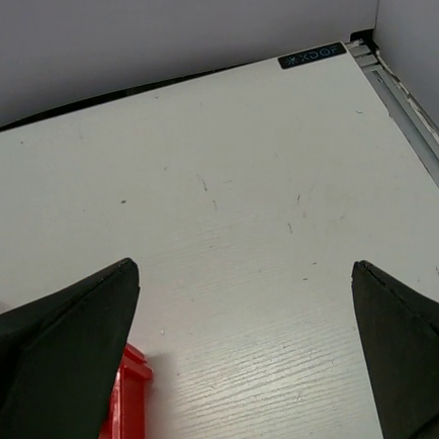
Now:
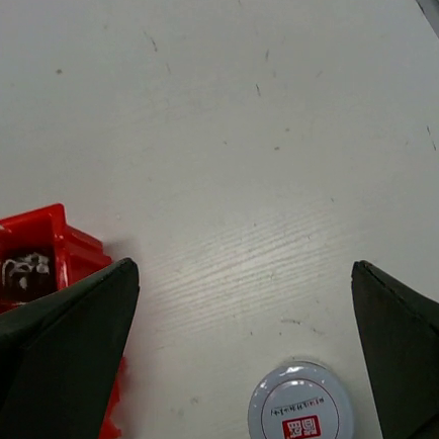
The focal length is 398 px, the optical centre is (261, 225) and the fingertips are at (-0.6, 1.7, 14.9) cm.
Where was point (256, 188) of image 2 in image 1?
[286, 313]
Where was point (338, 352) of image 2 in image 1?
out of view
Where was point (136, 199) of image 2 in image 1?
[178, 317]
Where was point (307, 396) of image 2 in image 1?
out of view
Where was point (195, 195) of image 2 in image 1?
[232, 317]
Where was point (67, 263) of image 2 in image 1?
[121, 374]
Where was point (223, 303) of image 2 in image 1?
[251, 422]
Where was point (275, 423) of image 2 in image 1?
out of view
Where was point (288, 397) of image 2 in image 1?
out of view
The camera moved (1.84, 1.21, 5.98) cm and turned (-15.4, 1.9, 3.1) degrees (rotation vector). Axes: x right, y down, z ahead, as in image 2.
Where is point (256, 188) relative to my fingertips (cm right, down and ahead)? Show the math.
In image 1: (286, 313)
Lens distortion: small
With the camera's turn undone = (286, 313) rotated by (15.4, -1.9, -3.1) degrees = (274, 204)
Disparity in x = 274 - 256 = 18 px
Pixels from centre = 274 - 261 = 13 px
Depth = (focal length × move right - pixels from centre × move ahead) / disparity = (398 × 1.84 - 13 × 5.98) / 18 = (732.32 - 77.74) / 18 = 654.58 / 18 = 36.4 cm
Right of the camera = (x - centre x) × depth / focal length = (256 - 261) × 36.4 / 398 = -0.5 cm
Down from the camera = (y - centre y) × depth / focal length = (188 - 225) × 36.4 / 398 = -3.4 cm
Offset = (right, down, depth) - fingertips = (-0.5, -3.4, 36.4) - (-0.6, 1.7, 14.9) = (0.1, -5.1, 21.5) cm
Is that point where the fingertips would close? no
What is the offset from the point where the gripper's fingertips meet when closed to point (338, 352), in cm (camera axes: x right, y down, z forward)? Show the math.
In image 1: out of view, so can't triangulate
Depth by eye ≈ 32.3 cm
Right of the camera = (x - centre x) × depth / focal length = (338 - 261) × 32.3 / 398 = 6.2 cm
Down from the camera = (y - centre y) × depth / focal length = (352 - 225) × 32.3 / 398 = 10.3 cm
Offset = (right, down, depth) - fingertips = (6.2, 10.3, 32.3) - (-0.6, 1.7, 14.9) = (6.8, 8.6, 17.4) cm
Is that point where the fingertips would close? no
